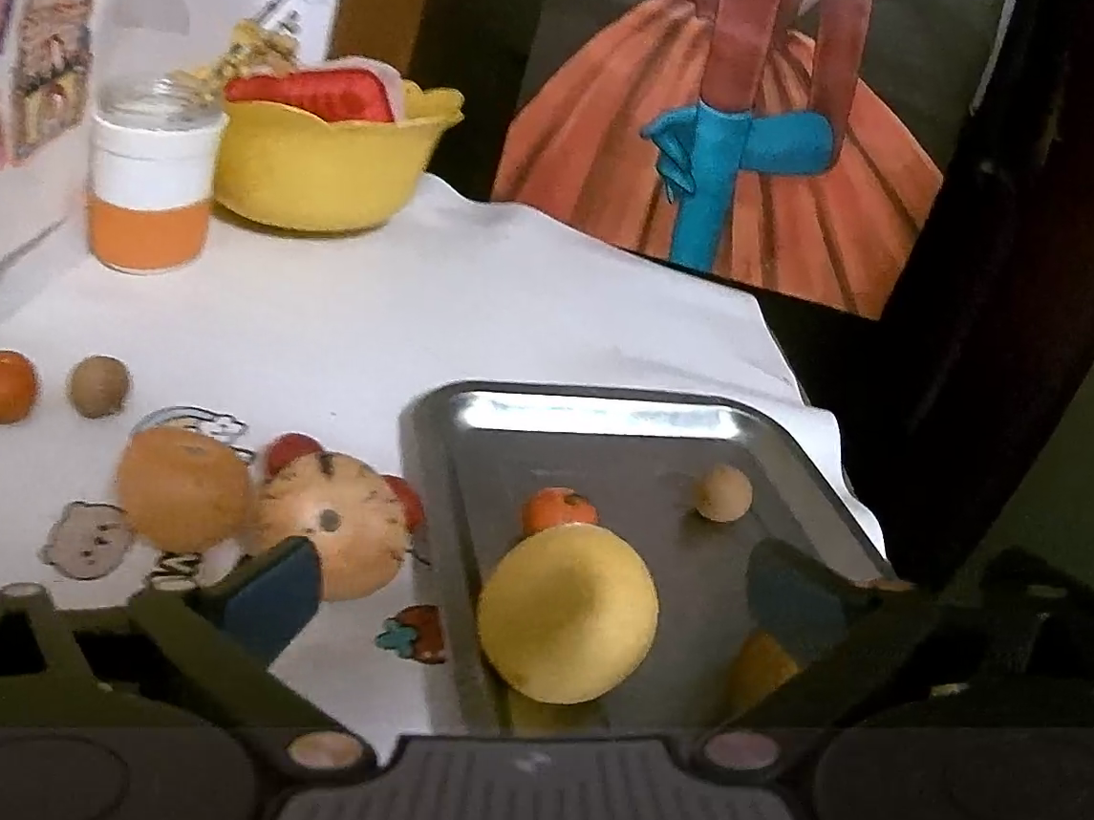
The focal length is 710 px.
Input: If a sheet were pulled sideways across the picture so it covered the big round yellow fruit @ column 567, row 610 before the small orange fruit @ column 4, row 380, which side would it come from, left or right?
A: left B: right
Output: B
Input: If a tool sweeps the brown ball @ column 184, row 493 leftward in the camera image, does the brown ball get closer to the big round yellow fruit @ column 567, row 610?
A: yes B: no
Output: B
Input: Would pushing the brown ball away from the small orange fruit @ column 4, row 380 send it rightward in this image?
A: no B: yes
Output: B
